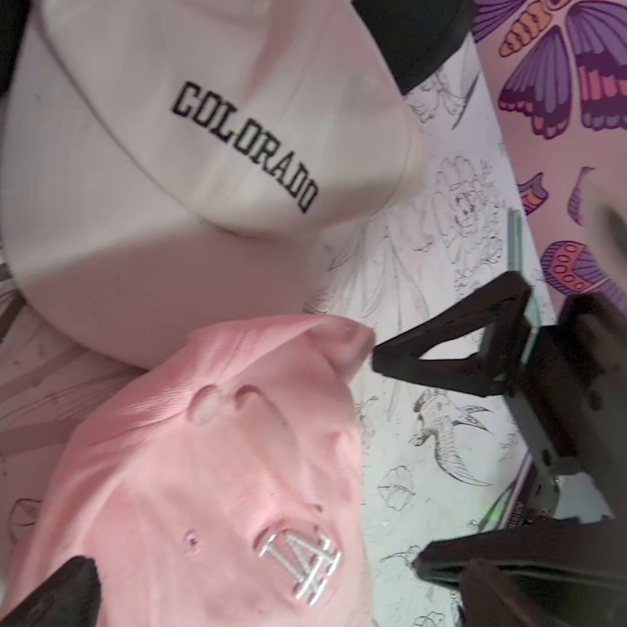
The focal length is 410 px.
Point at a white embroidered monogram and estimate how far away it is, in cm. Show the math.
Location: (311, 566)
Edges: (280, 531), (326, 584)
Size in the image = sqrt((326 - 280)^2 + (584 - 531)^2) = 70 px
Actual size ≈ 3.5 cm
Distance = focal length * actual size / size in the image = 410 * 3.5 / 70 = 20.5 cm
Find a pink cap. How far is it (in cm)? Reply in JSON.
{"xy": [206, 490], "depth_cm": 18.1}
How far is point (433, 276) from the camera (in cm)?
38.0
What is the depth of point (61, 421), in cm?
18.8
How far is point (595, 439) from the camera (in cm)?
16.5
